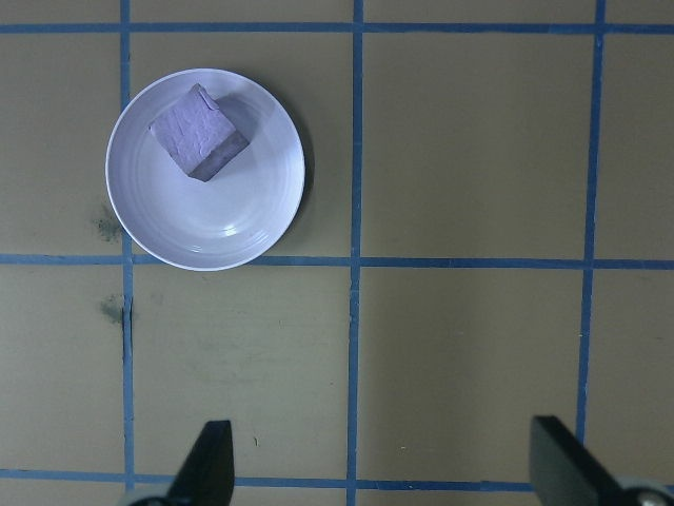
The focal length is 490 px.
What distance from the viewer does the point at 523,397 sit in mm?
509

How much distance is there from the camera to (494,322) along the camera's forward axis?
0.51m

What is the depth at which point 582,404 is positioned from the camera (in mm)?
508

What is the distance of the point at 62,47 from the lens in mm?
503

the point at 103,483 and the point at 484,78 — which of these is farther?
the point at 103,483

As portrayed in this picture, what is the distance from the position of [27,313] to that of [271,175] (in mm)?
301

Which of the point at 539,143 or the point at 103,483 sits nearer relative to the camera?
the point at 539,143

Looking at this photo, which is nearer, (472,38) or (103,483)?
(472,38)

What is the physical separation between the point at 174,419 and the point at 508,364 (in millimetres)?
359

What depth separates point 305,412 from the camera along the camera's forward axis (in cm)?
51.7

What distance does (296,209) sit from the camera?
1.577 ft

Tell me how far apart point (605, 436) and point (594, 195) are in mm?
253

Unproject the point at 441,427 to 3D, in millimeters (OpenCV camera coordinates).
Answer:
(104, 187, 513)

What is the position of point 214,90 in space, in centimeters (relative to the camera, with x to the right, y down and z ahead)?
(-12.9, -16.1, 49.0)

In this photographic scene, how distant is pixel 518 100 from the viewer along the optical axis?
0.49 m

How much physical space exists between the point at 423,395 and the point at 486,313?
108 millimetres

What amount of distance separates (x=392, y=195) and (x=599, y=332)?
25.8 cm

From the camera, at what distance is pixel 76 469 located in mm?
528

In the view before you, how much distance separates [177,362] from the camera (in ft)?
1.70

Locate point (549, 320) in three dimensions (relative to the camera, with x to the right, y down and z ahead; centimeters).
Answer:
(21.4, 7.4, 50.4)

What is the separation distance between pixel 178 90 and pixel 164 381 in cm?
30.2
